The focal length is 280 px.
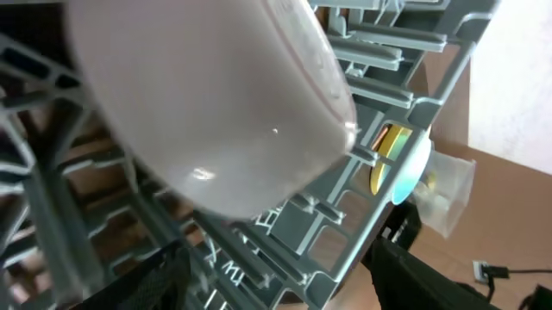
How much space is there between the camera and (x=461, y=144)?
3.197 feet

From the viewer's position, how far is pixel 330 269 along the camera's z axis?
0.835ft

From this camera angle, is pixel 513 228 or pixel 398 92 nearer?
pixel 398 92

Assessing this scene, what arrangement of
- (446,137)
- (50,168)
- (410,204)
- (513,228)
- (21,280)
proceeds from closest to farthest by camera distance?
(50,168), (21,280), (410,204), (446,137), (513,228)

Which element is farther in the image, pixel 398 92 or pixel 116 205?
pixel 398 92

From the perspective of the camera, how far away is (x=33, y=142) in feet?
0.438

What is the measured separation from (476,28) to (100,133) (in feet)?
1.059

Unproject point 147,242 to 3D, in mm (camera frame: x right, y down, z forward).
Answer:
(-94, 63, 200)

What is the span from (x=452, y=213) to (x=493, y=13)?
2.326ft

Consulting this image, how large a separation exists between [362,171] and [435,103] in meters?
0.091

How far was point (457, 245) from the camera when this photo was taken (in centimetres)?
99.2

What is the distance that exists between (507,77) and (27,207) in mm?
840

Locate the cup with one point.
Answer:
(198, 95)

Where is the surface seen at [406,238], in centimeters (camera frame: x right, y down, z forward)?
(37.3, 24.1, 81.1)

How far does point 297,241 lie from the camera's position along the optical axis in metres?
0.277

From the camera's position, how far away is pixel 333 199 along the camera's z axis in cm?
27.3

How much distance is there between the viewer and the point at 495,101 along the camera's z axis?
73.5 cm

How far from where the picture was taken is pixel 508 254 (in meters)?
0.913
